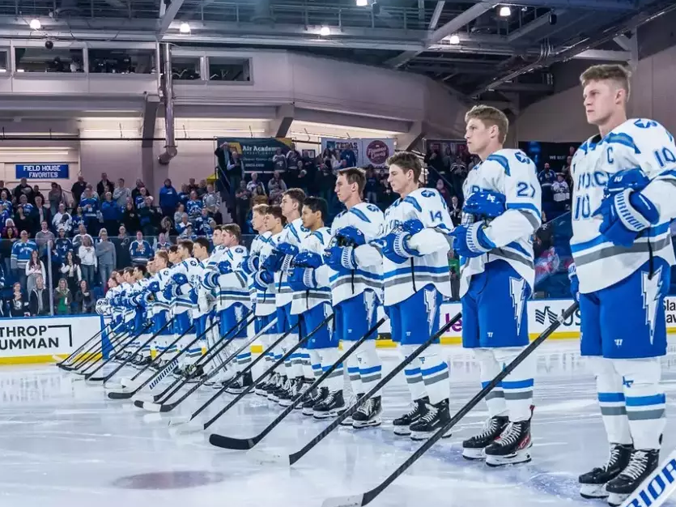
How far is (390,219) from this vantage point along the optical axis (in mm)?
5557

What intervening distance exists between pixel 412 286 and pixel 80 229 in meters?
13.6

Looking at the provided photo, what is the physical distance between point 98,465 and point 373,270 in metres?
1.90

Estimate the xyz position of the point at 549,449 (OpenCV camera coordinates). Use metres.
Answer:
(0.98, 0.91, 4.86)

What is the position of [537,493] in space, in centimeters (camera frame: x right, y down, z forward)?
(72, 87, 381)

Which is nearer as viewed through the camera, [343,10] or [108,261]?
[108,261]

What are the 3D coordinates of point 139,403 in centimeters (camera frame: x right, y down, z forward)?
(-138, 105, 751)

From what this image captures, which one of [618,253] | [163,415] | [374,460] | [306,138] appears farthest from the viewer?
[306,138]

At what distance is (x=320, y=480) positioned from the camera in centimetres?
433

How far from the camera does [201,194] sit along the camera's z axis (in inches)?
822

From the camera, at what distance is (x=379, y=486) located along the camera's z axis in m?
3.67

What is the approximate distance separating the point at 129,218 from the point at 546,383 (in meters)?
12.5

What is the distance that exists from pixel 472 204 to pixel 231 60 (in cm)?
2133

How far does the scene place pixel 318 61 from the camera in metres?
25.6

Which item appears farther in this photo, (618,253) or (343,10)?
(343,10)

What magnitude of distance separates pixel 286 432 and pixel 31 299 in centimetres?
923

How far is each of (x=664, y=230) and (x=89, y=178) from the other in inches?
914

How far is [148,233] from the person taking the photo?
1901cm

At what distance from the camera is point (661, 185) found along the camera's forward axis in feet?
11.2

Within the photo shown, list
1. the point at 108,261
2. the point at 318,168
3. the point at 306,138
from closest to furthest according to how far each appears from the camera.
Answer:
the point at 108,261
the point at 318,168
the point at 306,138

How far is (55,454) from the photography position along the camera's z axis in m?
5.51

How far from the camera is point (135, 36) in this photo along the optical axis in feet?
72.7

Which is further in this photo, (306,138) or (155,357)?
(306,138)
